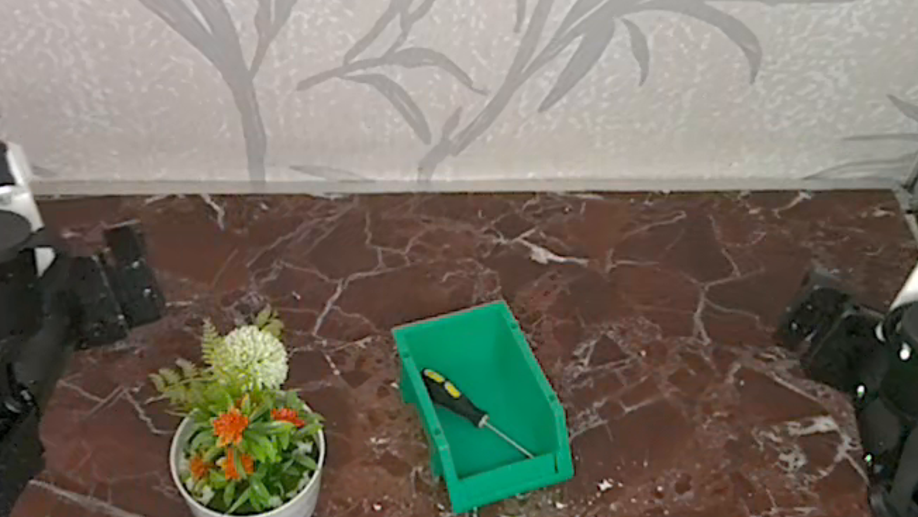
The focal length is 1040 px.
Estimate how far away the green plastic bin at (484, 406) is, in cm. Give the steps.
Physical size ≈ 20.0 cm
Opposite edges: (439, 315), (529, 496)
Size in the image = √((529 - 439)² + (496 - 315)²) = 202 px
Depth = focal length × physical size / size in the image = 1040 × 20.0 / 202 = 103.0 cm
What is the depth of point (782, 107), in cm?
120.8
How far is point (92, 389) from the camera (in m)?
1.064
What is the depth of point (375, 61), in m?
1.149
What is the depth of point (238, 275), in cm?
116.3
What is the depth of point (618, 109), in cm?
120.7
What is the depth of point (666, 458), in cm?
100.4
